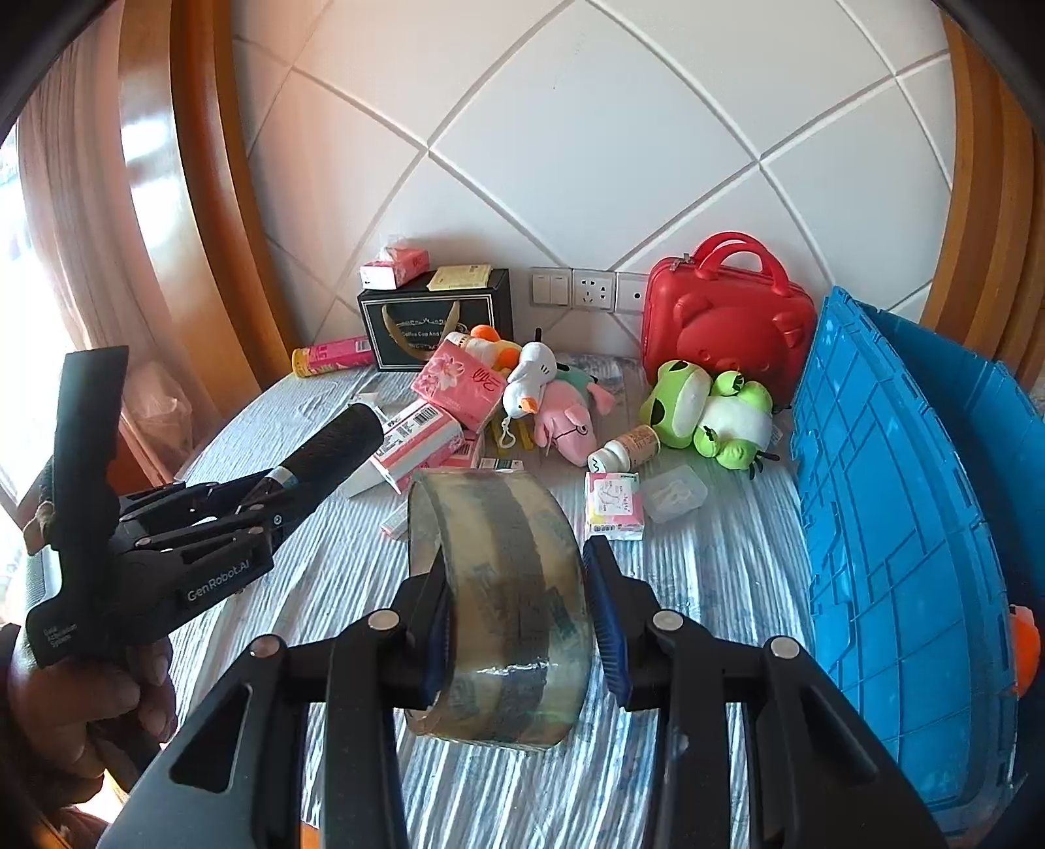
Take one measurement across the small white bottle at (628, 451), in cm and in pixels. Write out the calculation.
Physical size ≈ 11.1 cm
Edges: (590, 472), (657, 437)
Size in pixels = √((657 - 590)² + (472 - 437)²) = 76 px
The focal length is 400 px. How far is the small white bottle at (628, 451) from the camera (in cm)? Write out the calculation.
Distance from the camera = focal length · physical size / size in pixels = 400 · 11.1 / 76 = 58.4 cm
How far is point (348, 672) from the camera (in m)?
0.06
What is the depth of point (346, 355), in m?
0.80
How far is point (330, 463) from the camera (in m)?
0.22
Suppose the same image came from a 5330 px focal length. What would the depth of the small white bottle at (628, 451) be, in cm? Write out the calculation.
Distance from the camera = focal length · physical size / size in pixels = 5330 · 11.1 / 76 = 778.5 cm
